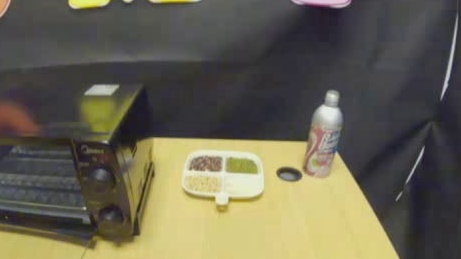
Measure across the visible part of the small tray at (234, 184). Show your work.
Real span ≈ 15.9 cm
Opposite edges: (181, 178), (263, 178)
Apparent span = 263 - 181 = 82 px
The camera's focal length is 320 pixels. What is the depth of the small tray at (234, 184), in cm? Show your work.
Distance from the camera = focal length · real span / apparent span = 320 · 15.9 / 82 = 62.0 cm
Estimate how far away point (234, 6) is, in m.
0.698
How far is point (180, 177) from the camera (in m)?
0.639
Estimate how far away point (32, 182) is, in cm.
51.7
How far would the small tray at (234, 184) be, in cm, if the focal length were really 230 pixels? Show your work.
Distance from the camera = focal length · real span / apparent span = 230 · 15.9 / 82 = 44.6 cm
